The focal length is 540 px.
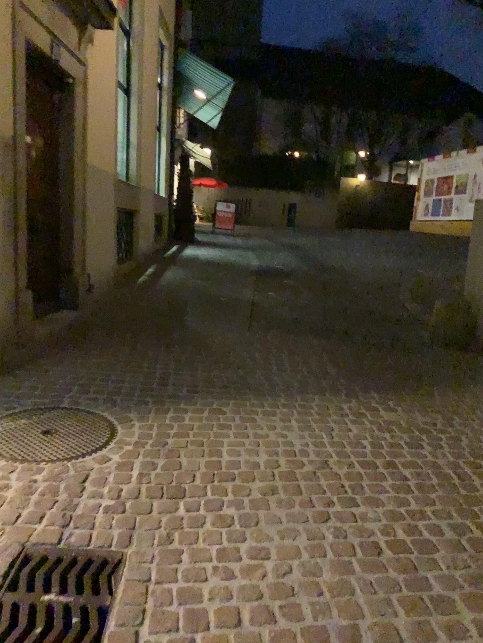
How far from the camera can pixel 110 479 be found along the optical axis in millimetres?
2500

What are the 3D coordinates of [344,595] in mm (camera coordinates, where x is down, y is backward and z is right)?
(964, -1838, 357)

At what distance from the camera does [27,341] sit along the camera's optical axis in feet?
14.0

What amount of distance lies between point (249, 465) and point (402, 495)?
2.43 feet

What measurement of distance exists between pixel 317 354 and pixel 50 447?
2.40 metres

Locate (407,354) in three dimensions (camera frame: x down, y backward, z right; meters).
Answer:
(0.34, -4.64, 1.44)

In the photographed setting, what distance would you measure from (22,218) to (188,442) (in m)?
2.32

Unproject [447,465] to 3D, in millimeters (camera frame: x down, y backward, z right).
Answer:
(768, -2738, 1058)

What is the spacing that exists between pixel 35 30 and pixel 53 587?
424cm

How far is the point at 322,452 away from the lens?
2.84 metres

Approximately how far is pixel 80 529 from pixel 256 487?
0.79m

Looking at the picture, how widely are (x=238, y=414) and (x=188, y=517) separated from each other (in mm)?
1072

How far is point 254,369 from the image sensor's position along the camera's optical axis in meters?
4.05

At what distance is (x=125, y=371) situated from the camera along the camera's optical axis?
3895mm

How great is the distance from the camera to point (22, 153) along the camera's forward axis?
158 inches

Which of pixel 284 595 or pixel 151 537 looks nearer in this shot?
pixel 284 595

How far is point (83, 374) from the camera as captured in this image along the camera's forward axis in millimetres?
3793

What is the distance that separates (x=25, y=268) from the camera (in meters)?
4.34

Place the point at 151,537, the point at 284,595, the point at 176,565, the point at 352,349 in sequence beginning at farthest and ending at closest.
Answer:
1. the point at 352,349
2. the point at 151,537
3. the point at 176,565
4. the point at 284,595

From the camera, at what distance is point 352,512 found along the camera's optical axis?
2314 mm

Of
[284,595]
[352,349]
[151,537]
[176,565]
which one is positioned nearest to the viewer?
[284,595]

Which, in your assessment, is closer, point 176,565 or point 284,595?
point 284,595

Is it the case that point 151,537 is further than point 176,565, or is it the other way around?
point 151,537
